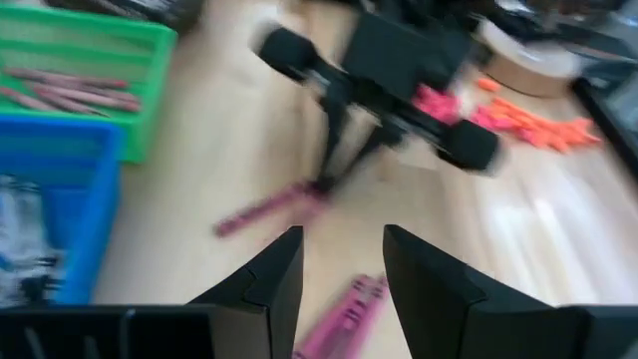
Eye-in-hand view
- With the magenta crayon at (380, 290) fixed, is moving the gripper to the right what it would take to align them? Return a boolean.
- True
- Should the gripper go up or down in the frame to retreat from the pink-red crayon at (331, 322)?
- Up
